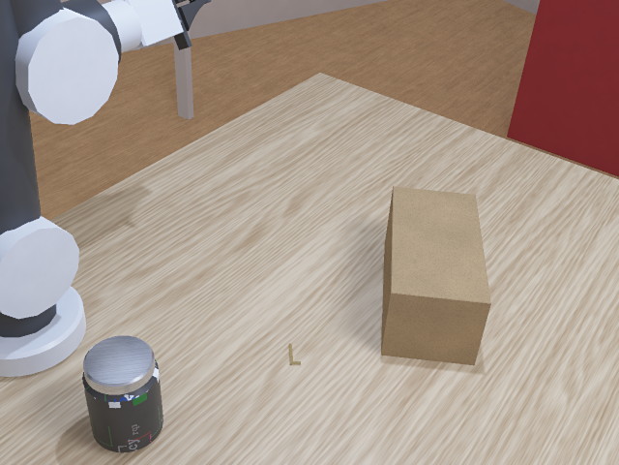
How far into the scene is the jar seen at 123,393, counting from the camera?

About 68.6 centimetres from the camera.

What's the difference between how far pixel 488,217 is and how far the box seen at 433,277 is from the camera?

My estimate is 27.4 centimetres.

What distance separates pixel 427,351 from the camera?

Looks like 85.3 centimetres.

From where this photo was taken, how far away is pixel 441,292?

Maybe 81.1 centimetres.

Pixel 164,360 vs pixel 516,106: is the first one nearer the camera? (yes/no)

Yes.

